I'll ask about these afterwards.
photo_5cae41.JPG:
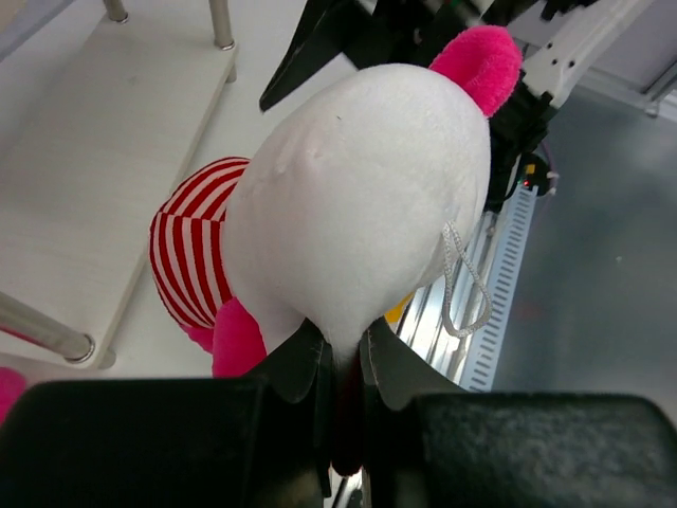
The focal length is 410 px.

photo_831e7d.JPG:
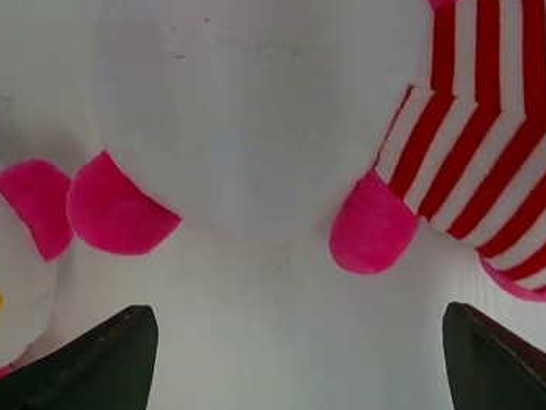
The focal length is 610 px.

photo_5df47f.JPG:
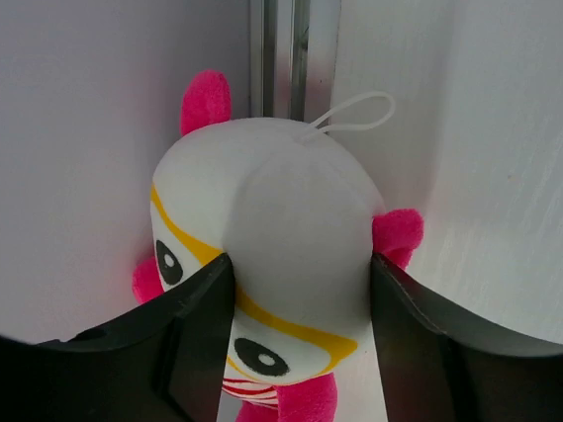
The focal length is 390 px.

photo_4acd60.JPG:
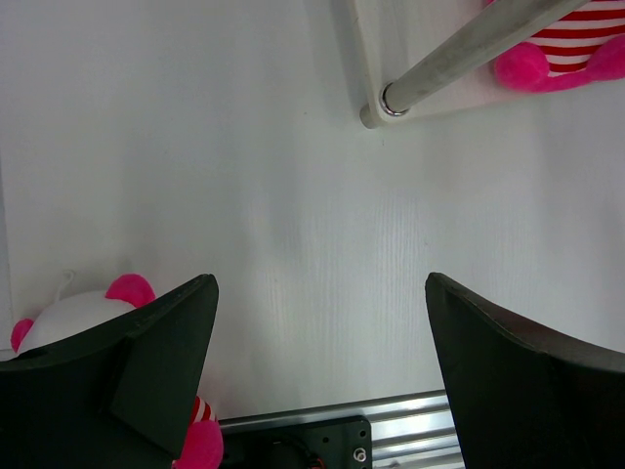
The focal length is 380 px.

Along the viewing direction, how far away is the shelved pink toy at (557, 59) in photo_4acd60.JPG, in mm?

307 mm

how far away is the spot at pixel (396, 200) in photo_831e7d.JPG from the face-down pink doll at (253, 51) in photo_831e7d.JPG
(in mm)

64 mm

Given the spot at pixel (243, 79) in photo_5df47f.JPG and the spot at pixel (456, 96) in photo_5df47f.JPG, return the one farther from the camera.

the spot at pixel (243, 79) in photo_5df47f.JPG

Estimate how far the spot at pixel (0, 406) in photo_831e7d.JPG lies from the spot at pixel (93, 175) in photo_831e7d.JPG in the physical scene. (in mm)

138 mm

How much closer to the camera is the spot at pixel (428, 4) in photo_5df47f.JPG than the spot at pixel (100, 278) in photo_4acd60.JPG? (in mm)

216 mm

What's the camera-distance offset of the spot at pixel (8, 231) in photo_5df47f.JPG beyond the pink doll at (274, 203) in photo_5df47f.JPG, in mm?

27 mm

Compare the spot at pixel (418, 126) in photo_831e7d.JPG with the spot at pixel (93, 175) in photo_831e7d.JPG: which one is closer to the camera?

the spot at pixel (418, 126) in photo_831e7d.JPG

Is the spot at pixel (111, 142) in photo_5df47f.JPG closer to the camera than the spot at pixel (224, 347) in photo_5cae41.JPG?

no

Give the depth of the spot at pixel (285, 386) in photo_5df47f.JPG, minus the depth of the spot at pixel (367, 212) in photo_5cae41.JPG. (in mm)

70 mm

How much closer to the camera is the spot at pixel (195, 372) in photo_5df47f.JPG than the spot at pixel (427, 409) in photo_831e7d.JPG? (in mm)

169 mm

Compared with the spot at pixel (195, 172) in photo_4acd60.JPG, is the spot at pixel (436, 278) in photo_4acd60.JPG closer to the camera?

yes

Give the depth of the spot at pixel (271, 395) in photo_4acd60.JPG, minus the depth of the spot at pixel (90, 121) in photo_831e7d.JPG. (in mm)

118 mm

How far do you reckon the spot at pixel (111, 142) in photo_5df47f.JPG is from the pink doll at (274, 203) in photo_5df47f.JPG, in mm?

93 mm

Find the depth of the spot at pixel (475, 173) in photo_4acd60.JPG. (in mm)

423 mm

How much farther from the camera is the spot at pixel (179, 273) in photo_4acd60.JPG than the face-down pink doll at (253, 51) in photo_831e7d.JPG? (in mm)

191 mm

